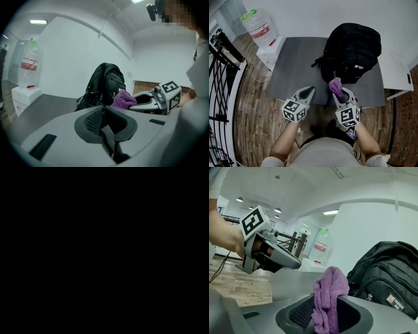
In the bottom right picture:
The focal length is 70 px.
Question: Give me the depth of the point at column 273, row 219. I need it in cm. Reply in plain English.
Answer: Looking through the camera, the point at column 273, row 219 is about 509.4 cm away.

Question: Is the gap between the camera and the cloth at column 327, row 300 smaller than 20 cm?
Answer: yes

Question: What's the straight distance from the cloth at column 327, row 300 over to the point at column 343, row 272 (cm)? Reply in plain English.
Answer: The straight-line distance between the cloth at column 327, row 300 and the point at column 343, row 272 is 84.6 cm.

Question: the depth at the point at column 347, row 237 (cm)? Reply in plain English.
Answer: The distance between the lens and the point at column 347, row 237 is 90.0 cm.

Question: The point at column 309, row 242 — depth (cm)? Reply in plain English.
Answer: In this image, the depth of the point at column 309, row 242 is roughly 482.7 cm.

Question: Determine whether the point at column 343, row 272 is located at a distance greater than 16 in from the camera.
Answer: yes

